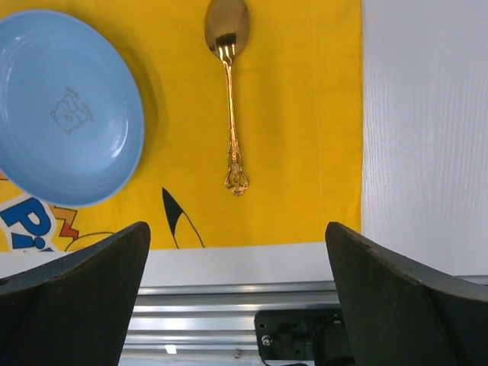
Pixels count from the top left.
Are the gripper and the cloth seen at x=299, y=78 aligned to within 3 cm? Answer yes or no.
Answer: No.
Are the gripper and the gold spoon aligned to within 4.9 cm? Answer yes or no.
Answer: Yes.
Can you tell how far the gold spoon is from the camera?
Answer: 27.6 cm.
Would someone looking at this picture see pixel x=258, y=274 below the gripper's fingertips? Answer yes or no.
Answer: Yes.
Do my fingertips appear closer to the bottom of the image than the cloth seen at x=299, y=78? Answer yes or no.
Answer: Yes.
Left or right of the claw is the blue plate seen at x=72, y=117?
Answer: My answer: left.
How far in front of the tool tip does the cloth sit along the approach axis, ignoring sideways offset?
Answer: 18.3 cm or so.
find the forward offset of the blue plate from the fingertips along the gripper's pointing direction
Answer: I'd say 18.9 cm.
